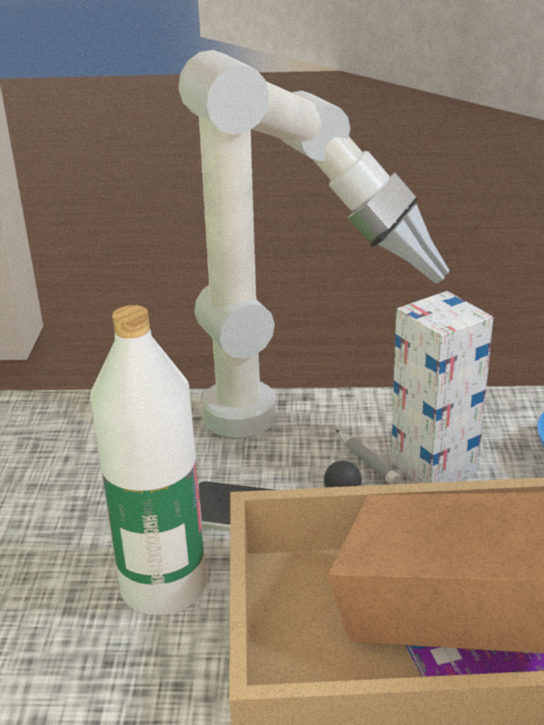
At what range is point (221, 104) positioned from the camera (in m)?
0.98

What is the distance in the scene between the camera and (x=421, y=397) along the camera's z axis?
1.04 metres

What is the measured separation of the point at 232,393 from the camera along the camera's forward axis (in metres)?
1.18

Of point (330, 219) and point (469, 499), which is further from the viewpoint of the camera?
point (330, 219)

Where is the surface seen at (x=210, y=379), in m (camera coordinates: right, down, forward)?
(-0.162, 0.044, 2.549)

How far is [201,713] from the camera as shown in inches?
33.14

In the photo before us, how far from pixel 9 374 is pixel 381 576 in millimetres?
1944

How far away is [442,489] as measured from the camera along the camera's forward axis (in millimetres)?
975

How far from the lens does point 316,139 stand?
1.20m

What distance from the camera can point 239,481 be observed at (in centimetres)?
111.8

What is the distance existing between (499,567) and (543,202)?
292.2 cm

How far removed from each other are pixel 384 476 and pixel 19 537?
41.1 centimetres

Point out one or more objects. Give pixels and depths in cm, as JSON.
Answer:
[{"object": "marker", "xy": [370, 459], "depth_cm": 112.4}, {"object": "bottle", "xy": [149, 470], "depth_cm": 85.2}]

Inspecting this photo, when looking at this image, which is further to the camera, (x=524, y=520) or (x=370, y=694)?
(x=524, y=520)

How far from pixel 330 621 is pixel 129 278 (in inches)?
89.65

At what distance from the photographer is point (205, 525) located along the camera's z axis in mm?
1047

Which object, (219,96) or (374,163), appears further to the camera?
(374,163)

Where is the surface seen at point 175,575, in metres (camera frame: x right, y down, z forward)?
(-0.092, 0.204, 0.922)
